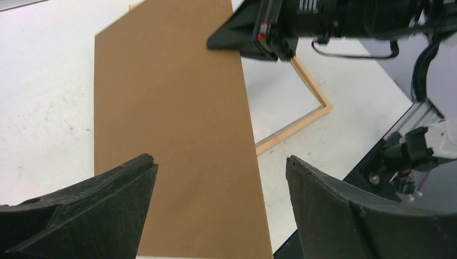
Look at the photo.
Q: Is the board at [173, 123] positioned to the left or right of the gripper in this frame?
A: Left.
Q: Is the board beyond where the jaws end up after a 0.087 m advance along their pointing direction? Reply YES or NO.
A: YES.
